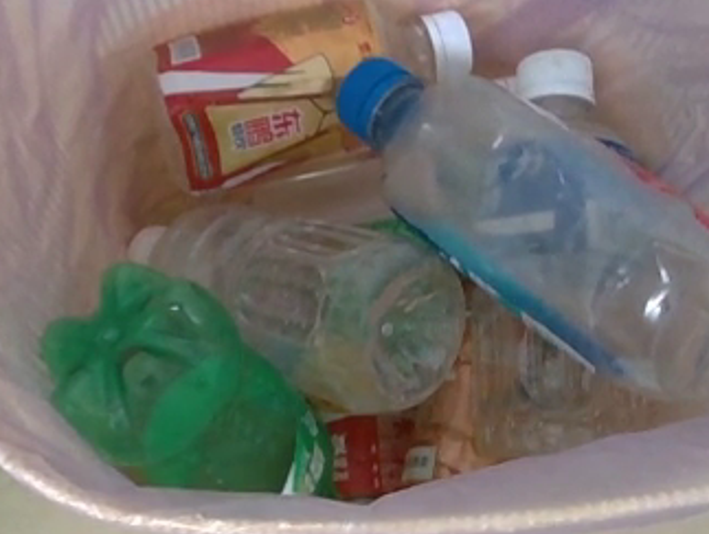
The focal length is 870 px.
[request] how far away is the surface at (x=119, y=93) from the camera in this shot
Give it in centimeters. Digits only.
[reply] 34.0
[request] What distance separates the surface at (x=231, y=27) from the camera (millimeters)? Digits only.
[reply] 351
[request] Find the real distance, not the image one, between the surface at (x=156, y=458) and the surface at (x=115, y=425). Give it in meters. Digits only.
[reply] 0.016
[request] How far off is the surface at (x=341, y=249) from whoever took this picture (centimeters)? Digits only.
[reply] 31.0
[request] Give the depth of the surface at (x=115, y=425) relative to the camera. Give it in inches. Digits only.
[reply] 9.6
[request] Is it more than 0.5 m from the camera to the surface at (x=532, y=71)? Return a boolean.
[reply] False
